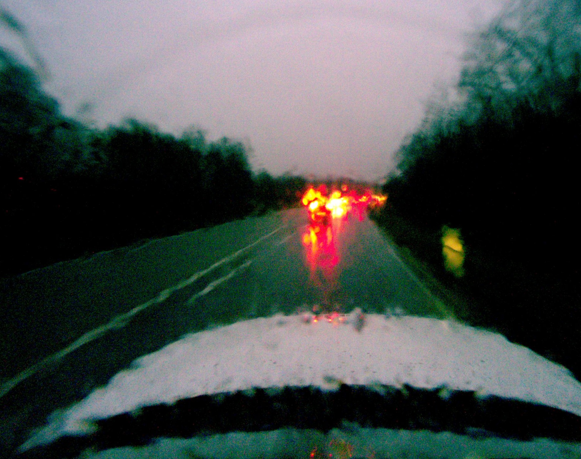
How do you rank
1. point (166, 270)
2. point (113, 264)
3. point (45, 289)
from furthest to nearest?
1. point (113, 264)
2. point (166, 270)
3. point (45, 289)

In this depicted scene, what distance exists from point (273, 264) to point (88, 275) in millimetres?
3715

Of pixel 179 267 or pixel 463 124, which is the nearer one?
pixel 179 267

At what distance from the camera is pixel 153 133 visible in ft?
77.6

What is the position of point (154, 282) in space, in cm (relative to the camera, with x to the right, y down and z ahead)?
(-247, 93, 633)

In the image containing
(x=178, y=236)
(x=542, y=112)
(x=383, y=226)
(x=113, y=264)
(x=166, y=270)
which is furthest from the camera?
(x=383, y=226)

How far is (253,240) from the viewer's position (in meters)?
11.9

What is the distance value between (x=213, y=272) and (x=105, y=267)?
8.49 ft

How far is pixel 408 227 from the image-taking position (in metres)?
15.1

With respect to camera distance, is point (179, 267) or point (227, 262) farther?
point (227, 262)

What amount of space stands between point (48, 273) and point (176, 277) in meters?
2.87

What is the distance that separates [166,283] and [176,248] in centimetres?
420

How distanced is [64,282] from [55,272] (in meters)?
1.07

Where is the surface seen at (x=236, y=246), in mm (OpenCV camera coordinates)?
(-1652, 506, 10345)

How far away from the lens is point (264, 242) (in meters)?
11.5

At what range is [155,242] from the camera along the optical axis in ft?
39.7

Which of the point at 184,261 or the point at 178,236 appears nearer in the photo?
the point at 184,261

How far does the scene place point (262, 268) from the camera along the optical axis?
287 inches

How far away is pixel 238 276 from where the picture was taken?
6.50m

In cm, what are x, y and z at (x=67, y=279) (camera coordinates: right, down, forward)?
(-424, 89, 682)

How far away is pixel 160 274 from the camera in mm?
7035

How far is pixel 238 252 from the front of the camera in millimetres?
9497

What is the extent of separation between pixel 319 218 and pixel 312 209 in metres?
0.71
